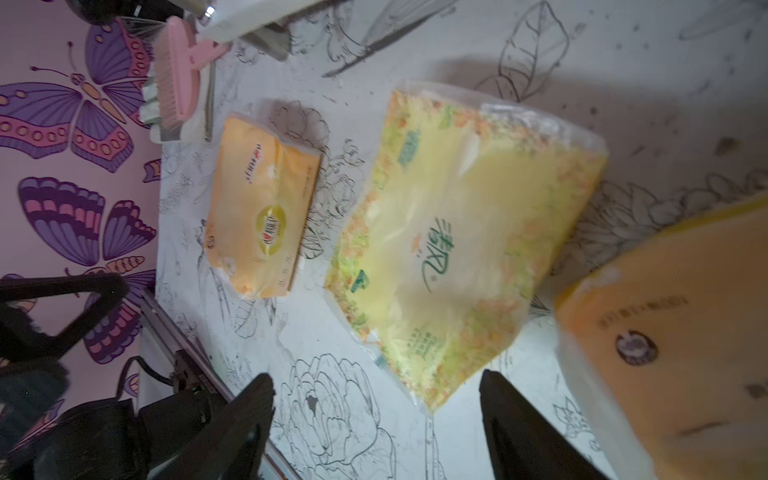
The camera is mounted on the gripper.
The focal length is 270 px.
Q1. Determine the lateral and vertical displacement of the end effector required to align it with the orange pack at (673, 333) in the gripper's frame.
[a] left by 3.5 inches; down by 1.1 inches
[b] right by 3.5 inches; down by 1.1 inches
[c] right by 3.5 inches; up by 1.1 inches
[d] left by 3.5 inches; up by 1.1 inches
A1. c

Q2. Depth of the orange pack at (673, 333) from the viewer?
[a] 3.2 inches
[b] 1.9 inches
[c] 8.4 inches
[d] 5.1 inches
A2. a

